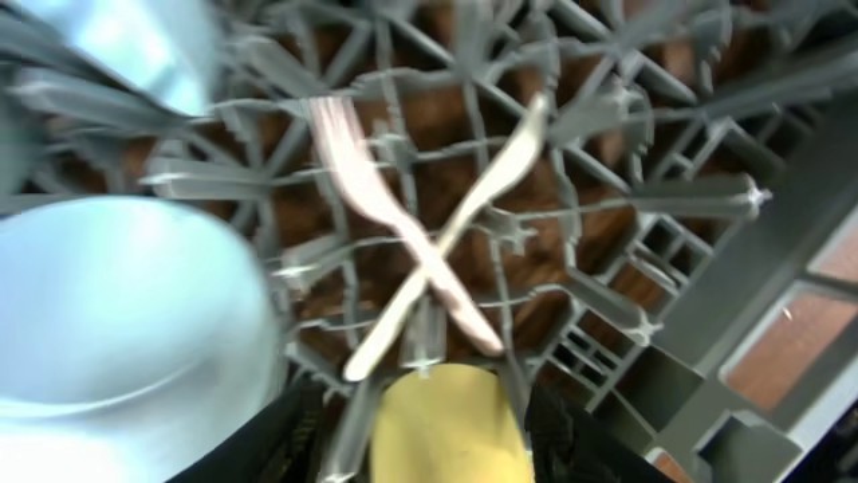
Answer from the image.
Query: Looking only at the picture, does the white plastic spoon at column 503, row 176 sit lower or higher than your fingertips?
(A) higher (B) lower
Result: A
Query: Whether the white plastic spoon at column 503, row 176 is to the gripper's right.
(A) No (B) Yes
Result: B
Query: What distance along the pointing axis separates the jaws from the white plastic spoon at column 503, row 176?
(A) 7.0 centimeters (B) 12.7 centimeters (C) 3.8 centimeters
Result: B
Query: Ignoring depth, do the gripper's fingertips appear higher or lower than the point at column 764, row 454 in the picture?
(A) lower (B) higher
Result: B
